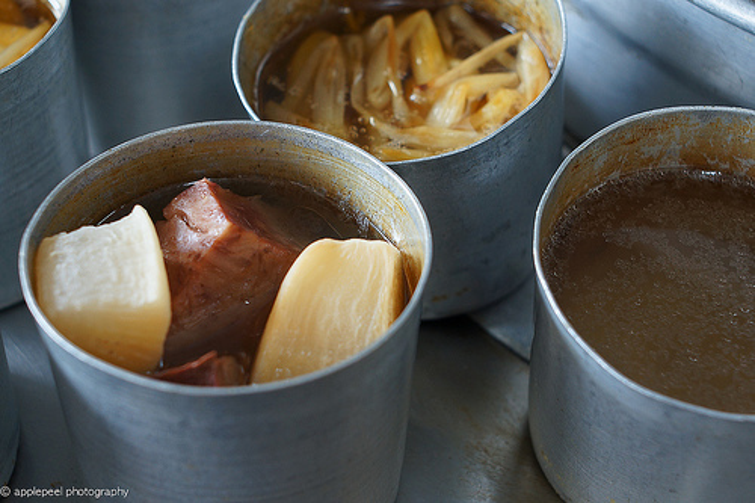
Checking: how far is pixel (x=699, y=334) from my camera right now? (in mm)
389 mm.
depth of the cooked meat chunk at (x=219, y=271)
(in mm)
384 mm.
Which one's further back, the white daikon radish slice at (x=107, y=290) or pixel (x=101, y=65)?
Pixel (x=101, y=65).
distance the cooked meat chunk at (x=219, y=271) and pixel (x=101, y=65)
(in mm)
140 mm.
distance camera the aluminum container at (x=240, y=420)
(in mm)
334 mm.
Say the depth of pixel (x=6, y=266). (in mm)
459 mm.
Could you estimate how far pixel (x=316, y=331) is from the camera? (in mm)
368 mm.
